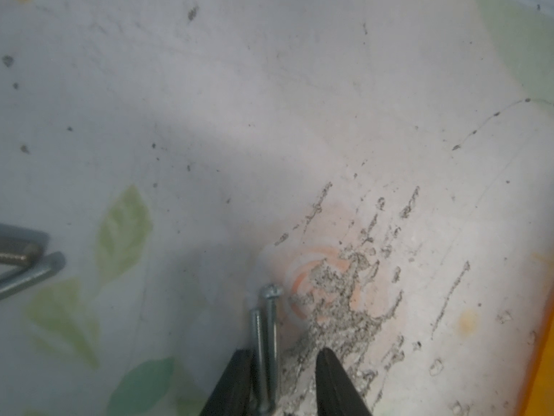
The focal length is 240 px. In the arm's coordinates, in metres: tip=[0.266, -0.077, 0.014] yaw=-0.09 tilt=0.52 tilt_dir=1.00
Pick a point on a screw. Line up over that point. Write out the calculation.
Screw: at (273, 291)
Going straight down, the gripper lands at: (281, 348)
Offset right in the picture ≈ -0.003 m
Offset up in the picture ≈ 0.021 m
Picture right, in the arm's axes = (cos(yaw), sin(yaw)) = (cos(-0.09), sin(-0.09)) = (0.996, -0.090)
Picture up, in the arm's axes = (-sin(yaw), cos(yaw)) = (0.090, 0.996)
Move = offset right · picture right + offset up · picture up = -0.003 · (0.996, -0.090) + 0.021 · (0.090, 0.996) = (-0.001, 0.021) m
Target = tip + move = (0.266, -0.077) + (-0.001, 0.021) = (0.265, -0.056) m
Length of the move = √((-0.001)² + 0.021²) = 0.021 m
Lined up already (within 0.02 m)? 0.021 ≥ 0.02, so no
